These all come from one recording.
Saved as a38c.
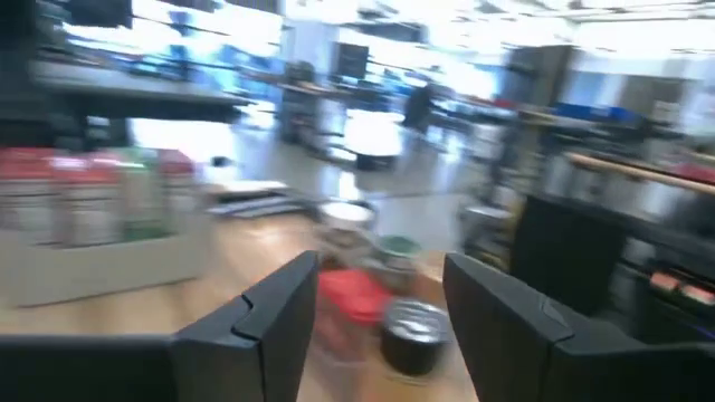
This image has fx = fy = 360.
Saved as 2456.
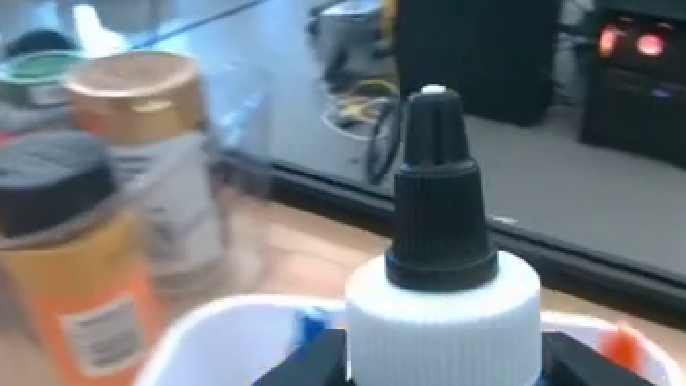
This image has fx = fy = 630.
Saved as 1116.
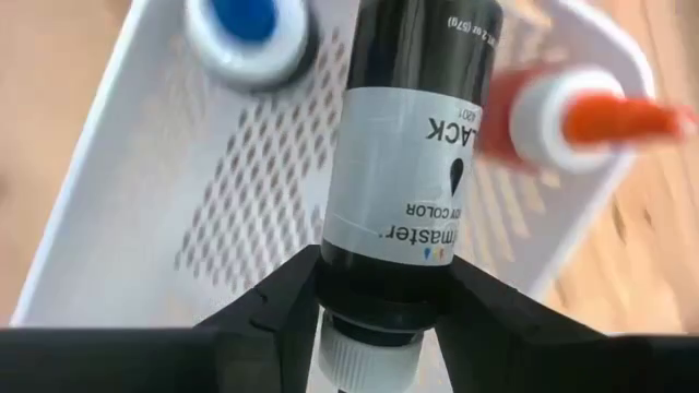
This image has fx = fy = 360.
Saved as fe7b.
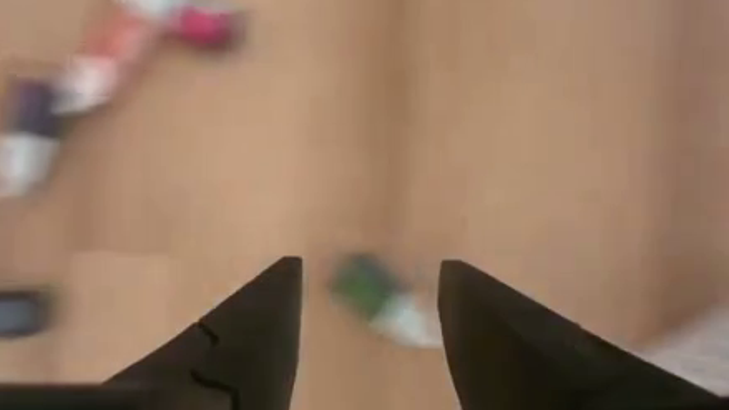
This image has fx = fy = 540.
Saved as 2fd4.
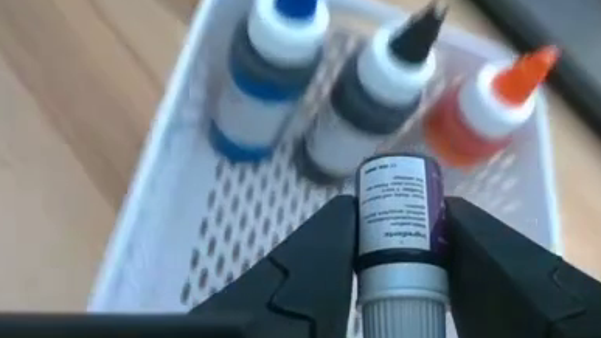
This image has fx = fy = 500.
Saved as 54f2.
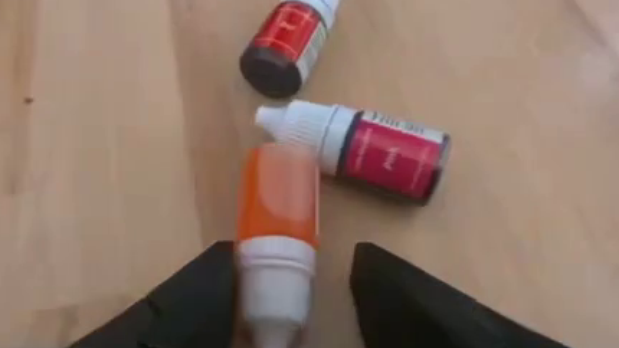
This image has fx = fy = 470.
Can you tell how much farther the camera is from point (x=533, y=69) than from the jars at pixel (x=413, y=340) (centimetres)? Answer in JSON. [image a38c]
{"result_cm": 217.4}
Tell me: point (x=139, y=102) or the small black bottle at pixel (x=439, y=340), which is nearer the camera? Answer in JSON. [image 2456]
{"result": "small black bottle at pixel (x=439, y=340)"}
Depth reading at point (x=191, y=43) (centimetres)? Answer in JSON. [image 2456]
{"result_cm": 316.8}
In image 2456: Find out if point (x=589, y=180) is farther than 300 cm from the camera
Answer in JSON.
{"result": false}
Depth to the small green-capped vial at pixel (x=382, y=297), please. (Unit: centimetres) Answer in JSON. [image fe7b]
{"result_cm": 21.8}
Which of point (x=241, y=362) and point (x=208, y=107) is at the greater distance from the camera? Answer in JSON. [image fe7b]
{"result": "point (x=208, y=107)"}
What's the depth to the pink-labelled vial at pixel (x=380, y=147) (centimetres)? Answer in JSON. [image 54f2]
{"result_cm": 10.9}
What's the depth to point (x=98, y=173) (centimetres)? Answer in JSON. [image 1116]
{"result_cm": 17.8}
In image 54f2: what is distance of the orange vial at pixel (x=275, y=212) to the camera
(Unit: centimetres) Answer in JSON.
{"result_cm": 9.6}
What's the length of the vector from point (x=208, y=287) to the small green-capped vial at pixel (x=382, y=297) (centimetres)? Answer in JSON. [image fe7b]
{"result_cm": 7.1}
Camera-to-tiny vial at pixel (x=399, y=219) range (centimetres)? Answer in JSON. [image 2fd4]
{"result_cm": 9.5}
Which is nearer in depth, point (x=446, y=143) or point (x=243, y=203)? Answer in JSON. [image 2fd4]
{"result": "point (x=446, y=143)"}
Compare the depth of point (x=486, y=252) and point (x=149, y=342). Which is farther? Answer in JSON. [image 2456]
{"result": "point (x=149, y=342)"}
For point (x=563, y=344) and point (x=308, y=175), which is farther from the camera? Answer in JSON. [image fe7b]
{"result": "point (x=308, y=175)"}
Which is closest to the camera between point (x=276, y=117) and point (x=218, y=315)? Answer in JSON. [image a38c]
{"result": "point (x=218, y=315)"}
